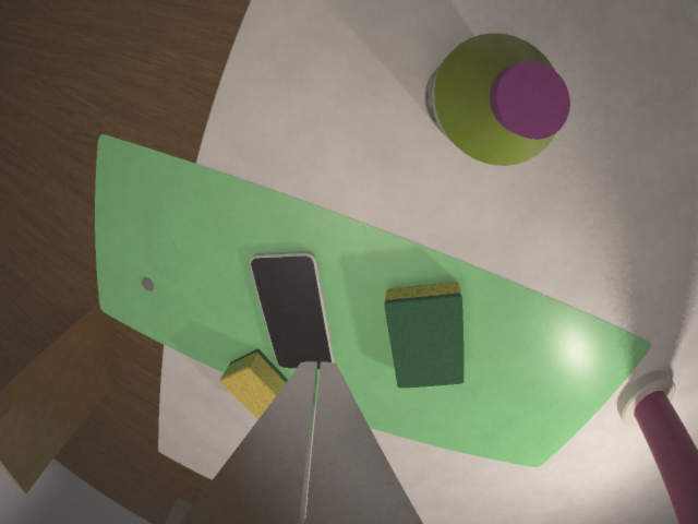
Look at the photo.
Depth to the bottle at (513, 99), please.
4.5 inches

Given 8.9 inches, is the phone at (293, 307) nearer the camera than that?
No

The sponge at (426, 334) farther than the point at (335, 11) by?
3.3 inches

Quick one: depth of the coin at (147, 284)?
15.7 inches

